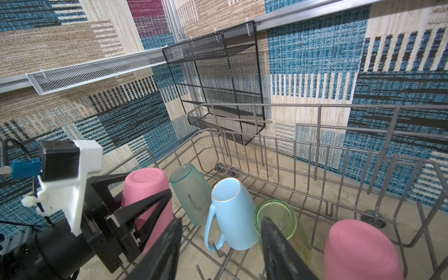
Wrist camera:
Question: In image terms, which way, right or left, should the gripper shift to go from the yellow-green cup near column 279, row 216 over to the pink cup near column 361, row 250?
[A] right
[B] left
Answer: A

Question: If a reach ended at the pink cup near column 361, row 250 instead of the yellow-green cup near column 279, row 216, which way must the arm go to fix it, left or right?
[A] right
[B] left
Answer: B

